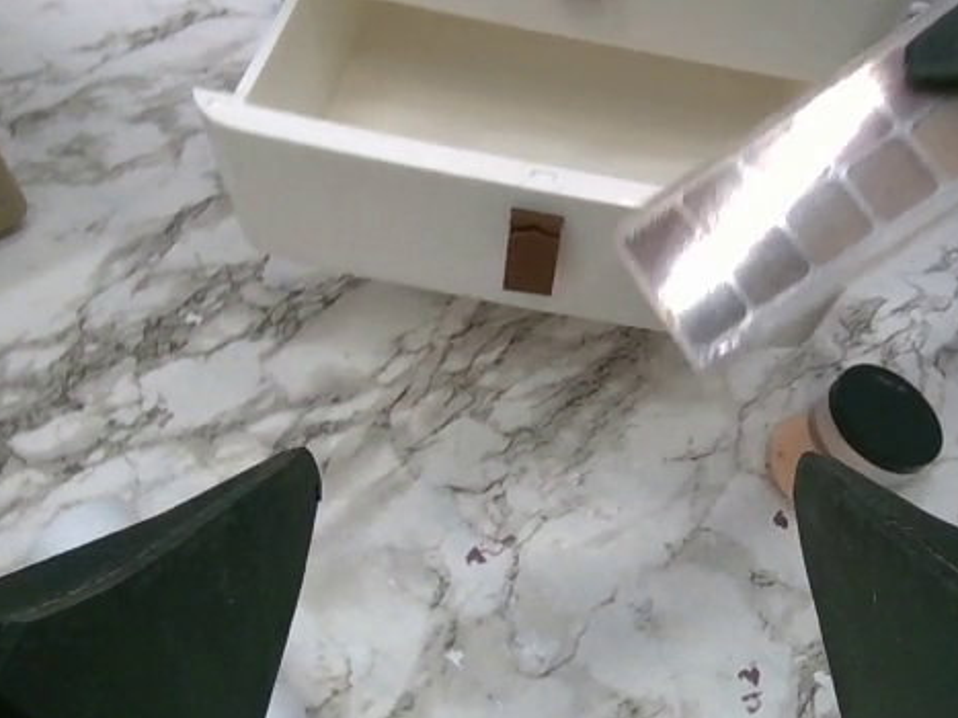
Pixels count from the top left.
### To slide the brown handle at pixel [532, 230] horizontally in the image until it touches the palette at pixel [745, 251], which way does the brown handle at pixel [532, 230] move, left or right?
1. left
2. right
2. right

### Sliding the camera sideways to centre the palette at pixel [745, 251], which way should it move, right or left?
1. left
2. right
2. right

